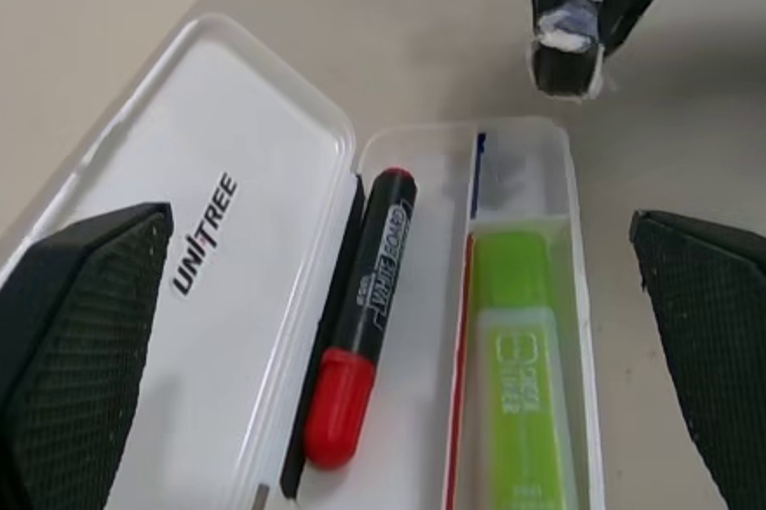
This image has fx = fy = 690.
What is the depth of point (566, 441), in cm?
19.1
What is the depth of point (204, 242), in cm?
20.9
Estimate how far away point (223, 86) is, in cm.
24.6
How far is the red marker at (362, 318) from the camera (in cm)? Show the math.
Physical size ≈ 1.5 cm
Endpoints: (342, 314), (386, 324)
Size in pixels = sqrt((386 - 342)^2 + (324 - 314)^2) = 45 px
Depth = focal length * physical size / size in pixels = 690 * 1.5 / 45 = 23.0 cm
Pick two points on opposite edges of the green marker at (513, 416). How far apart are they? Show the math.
Physical size ≈ 2.4 cm
Endpoints: (481, 419), (565, 412)
Size in pixels = sqrt((565 - 481)^2 + (419 - 412)^2) = 84 px
